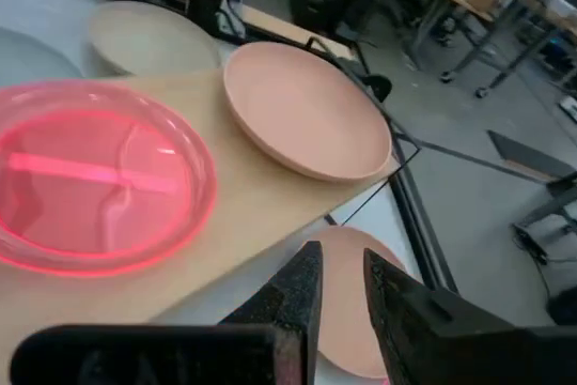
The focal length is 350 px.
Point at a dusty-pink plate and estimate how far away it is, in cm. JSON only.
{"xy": [302, 107], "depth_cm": 38.4}
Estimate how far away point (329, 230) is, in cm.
49.3
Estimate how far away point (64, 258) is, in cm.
19.1
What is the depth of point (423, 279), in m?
0.522
